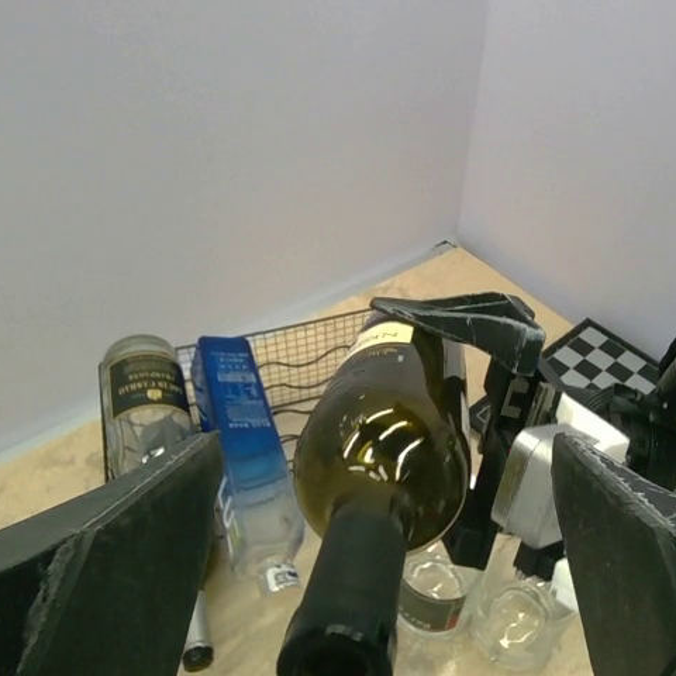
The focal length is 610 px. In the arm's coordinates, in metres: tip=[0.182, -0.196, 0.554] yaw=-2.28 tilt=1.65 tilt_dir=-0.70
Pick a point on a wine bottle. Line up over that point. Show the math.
Wine bottle: pixel (382, 461)
Where the gripper would land: (379, 529)
Error right in the picture ≈ 0.000 m
Error up in the picture ≈ 0.037 m
Picture right, in the arm's axes = (cos(yaw), sin(yaw)) = (cos(-2.28), sin(-2.28)) = (-0.651, -0.759)
Picture up, in the arm's axes = (-sin(yaw), cos(yaw)) = (0.759, -0.651)
Move = error right × picture right + error up × picture up = 0.000 × (-0.651, -0.759) + 0.037 × (0.759, -0.651) = (0.028, -0.024) m
Goal = tip + move = (0.182, -0.196) + (0.028, -0.024) = (0.210, -0.220) m
Distance to move = √(0.028² + (-0.024)²) = 0.037 m
Lined up to begin with (within 0.02 m)? 0.037 ≥ 0.02, so no
